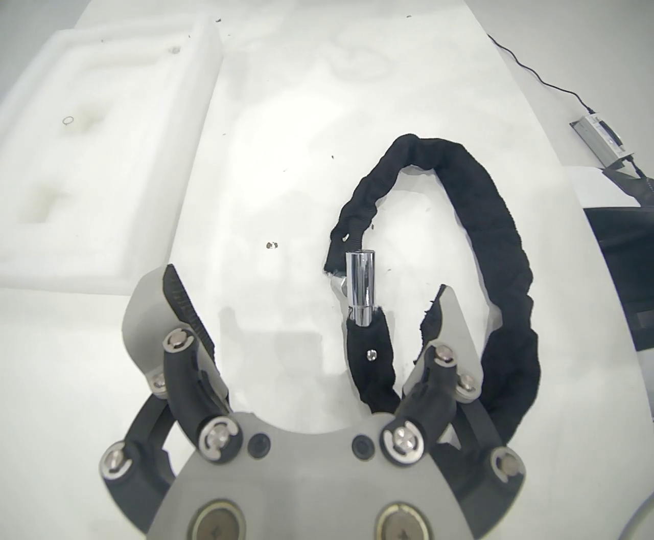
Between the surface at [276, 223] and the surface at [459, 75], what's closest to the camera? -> surface at [276, 223]
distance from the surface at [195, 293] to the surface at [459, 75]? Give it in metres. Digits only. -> 0.365
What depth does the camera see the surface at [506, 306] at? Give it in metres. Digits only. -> 0.173
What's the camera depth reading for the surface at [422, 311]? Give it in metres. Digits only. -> 0.183
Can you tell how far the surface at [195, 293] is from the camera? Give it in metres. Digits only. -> 0.189
